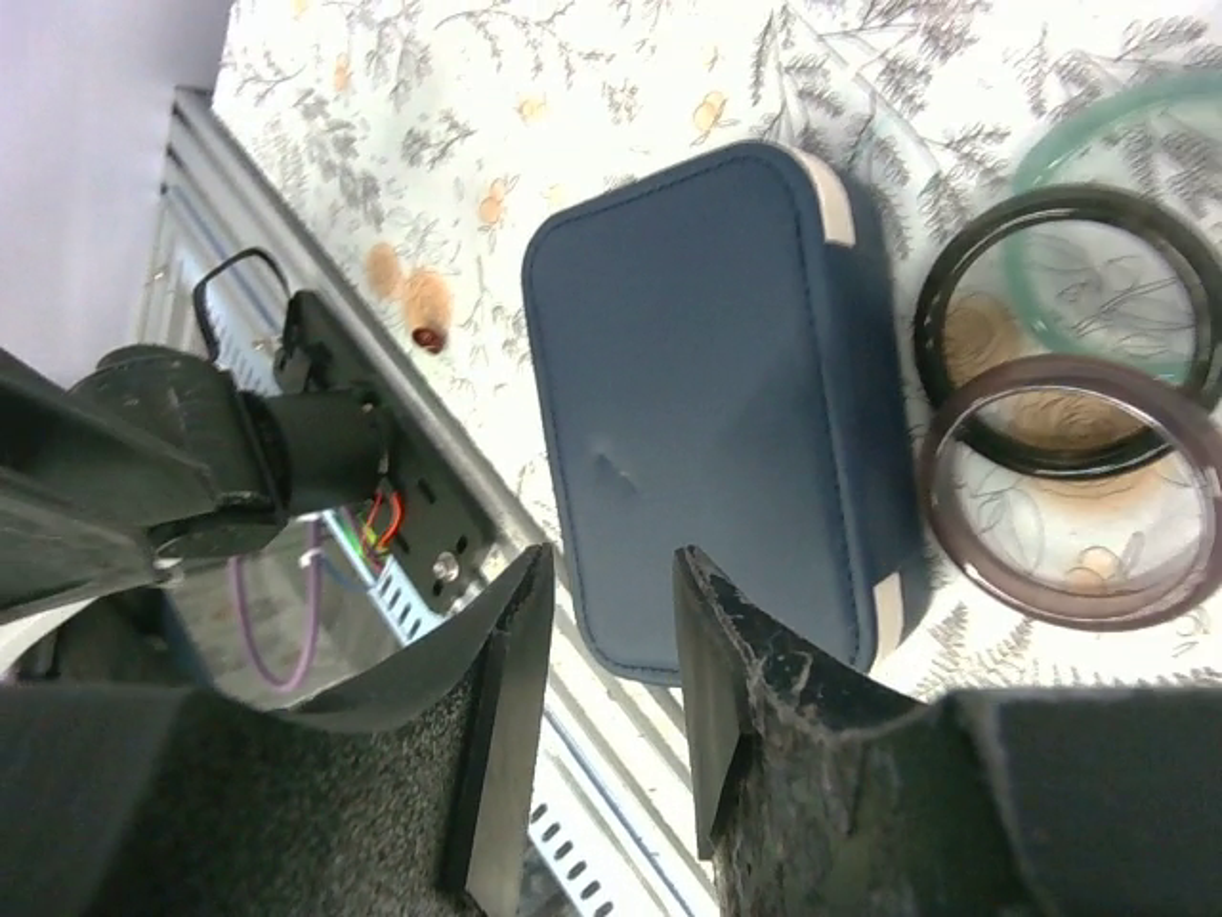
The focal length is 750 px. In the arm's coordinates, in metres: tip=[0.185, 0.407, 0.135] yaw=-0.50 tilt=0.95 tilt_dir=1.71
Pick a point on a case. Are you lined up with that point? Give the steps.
Case: at (711, 297)
Going straight down, the gripper lands at: (789, 501)
Offset right in the image ≈ -0.026 m
Offset up in the image ≈ 0.056 m
Image right, in the arm's axes = (cos(yaw), sin(yaw)) = (cos(-0.50), sin(-0.50)) = (0.878, -0.479)
Image up, in the arm's axes = (-sin(yaw), cos(yaw)) = (0.479, 0.878)
Move = offset right * image right + offset up * image up = -0.026 * (0.878, -0.479) + 0.056 * (0.479, 0.878) = (0.004, 0.062) m
Goal = tip + move = (0.185, 0.407) + (0.004, 0.062) = (0.189, 0.469) m
Distance to move = sqrt(0.004^2 + 0.062^2) = 0.062 m
Lined up (within 0.02 m)? 0.062 >= 0.02, so no
